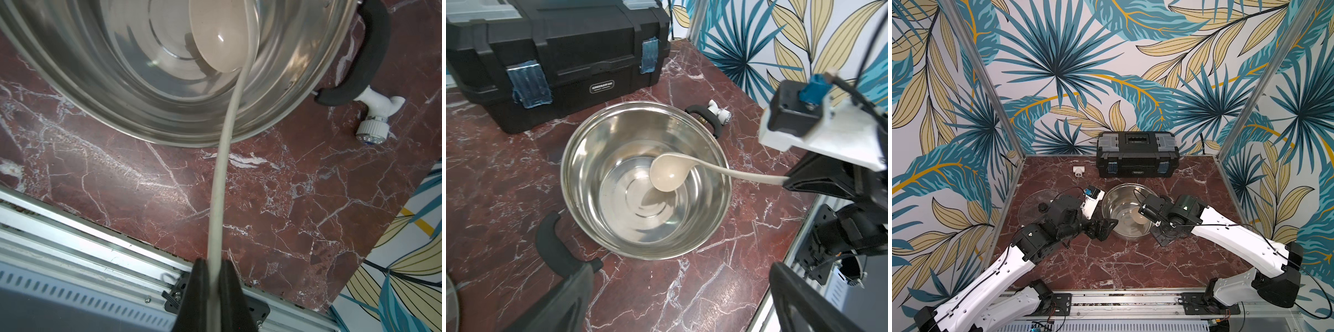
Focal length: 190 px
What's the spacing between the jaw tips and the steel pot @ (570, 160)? ~238 millimetres.
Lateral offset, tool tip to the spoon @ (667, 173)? 26 millimetres to the left.
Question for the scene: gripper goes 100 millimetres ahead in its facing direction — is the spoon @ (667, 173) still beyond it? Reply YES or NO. YES.
